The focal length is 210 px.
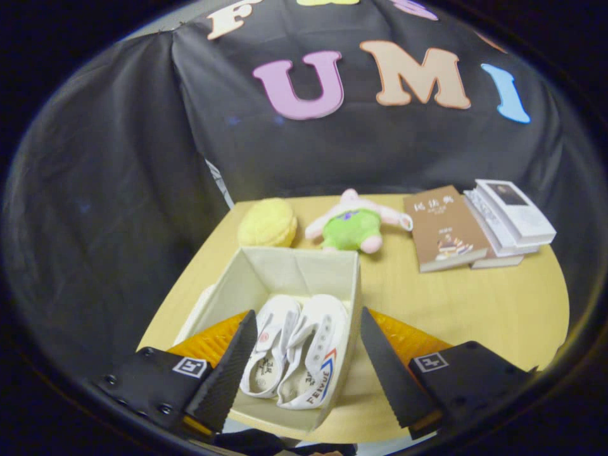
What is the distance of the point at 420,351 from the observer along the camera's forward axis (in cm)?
7.3

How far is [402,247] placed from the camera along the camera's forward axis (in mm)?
463

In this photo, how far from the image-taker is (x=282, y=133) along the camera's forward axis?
679 mm

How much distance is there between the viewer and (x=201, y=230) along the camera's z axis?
79.5cm

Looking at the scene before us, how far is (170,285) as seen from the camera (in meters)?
0.650

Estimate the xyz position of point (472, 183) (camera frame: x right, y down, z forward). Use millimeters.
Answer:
(669, -215, 613)

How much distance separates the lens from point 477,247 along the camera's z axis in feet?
1.048

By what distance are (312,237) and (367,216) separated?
0.157 meters

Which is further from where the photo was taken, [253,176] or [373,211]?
[253,176]

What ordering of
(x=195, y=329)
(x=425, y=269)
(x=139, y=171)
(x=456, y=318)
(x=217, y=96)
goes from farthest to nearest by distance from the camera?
(x=217, y=96) > (x=139, y=171) > (x=425, y=269) > (x=456, y=318) > (x=195, y=329)

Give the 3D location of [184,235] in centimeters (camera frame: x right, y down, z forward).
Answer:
(-46.8, 2.8, 72.1)

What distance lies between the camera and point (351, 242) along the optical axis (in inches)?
17.05

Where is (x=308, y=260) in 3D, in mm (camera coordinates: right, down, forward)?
(7, 55, 304)

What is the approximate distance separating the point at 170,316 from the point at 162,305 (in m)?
0.067

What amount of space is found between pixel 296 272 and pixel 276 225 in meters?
0.206

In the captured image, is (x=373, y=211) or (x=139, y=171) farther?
(x=139, y=171)

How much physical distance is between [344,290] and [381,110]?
0.633 metres

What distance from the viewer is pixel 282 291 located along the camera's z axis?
40.6 cm

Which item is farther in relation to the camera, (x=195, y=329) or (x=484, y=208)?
(x=484, y=208)

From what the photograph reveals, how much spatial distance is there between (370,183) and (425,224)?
0.360 meters

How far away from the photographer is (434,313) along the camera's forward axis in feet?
1.016

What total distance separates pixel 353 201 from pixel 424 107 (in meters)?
0.479

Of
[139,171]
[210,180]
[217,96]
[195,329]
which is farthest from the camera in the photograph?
[210,180]
